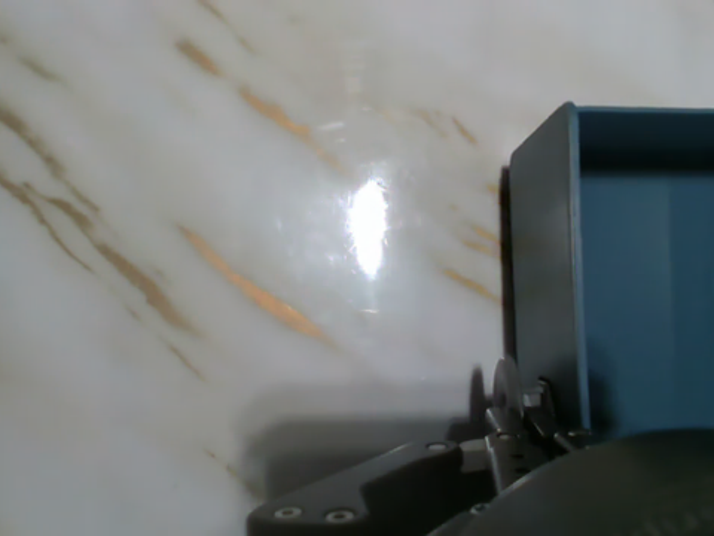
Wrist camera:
how far is it pixel column 496, row 235 to pixel column 377, row 148
In millimetres, please. Just the number.
60
Can you tell if pixel column 31, row 118 is more than 180 mm away from the camera? Yes or no?
Yes.
Using depth, how far is pixel column 174, row 426 from pixel column 307, row 393 in millimetres? Just the number.
50
Estimate the distance between the camera and pixel column 307, row 393. In millimetres, please. Just the number.
261
